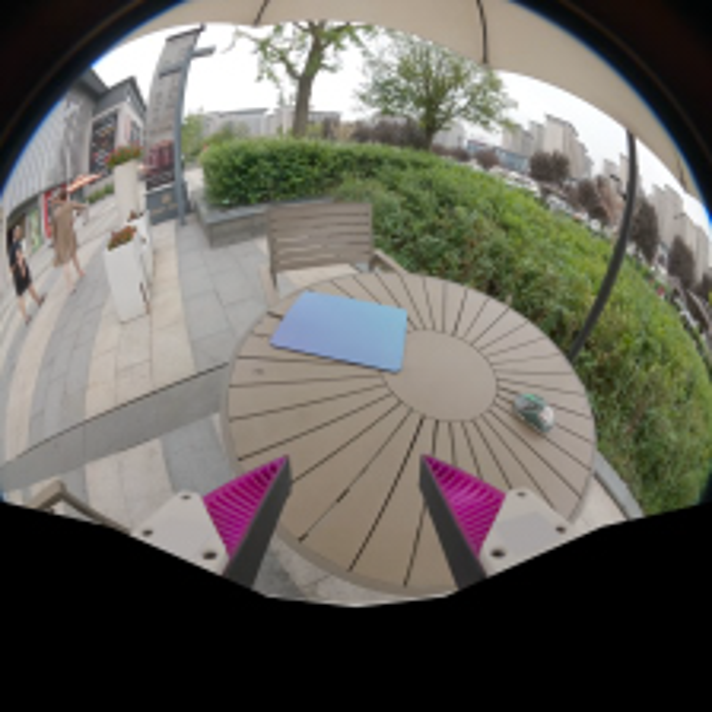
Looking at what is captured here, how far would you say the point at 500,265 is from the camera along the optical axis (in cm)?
181.1

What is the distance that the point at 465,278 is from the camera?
2004mm

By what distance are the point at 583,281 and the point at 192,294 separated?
2907 millimetres

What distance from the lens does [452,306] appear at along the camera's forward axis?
71.4 cm

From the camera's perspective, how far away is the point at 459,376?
523 mm

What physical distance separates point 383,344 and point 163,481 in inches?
47.11

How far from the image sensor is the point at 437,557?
0.899ft

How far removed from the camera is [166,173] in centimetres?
270.8

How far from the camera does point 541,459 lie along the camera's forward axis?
15.29 inches

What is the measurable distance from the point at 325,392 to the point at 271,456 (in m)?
0.144

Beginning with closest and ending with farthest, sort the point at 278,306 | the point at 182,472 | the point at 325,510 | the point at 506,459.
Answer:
the point at 325,510
the point at 506,459
the point at 278,306
the point at 182,472

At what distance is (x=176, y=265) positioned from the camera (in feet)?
7.638

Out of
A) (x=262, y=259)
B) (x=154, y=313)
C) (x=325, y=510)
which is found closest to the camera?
(x=325, y=510)

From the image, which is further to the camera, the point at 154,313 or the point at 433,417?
the point at 154,313

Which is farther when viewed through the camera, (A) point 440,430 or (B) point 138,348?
(B) point 138,348

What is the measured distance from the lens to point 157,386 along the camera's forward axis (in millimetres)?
1293

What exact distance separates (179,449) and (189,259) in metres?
2.209

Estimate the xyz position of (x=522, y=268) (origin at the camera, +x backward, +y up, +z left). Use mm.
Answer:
(-1641, 610, -1175)

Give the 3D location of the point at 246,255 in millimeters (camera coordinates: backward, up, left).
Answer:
(-2499, 987, 1096)

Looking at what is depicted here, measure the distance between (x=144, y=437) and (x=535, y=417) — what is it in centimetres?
160.2

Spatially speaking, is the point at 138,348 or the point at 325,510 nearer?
the point at 325,510

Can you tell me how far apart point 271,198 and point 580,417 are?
3.603 meters

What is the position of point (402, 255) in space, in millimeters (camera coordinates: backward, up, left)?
(-2516, 944, -435)
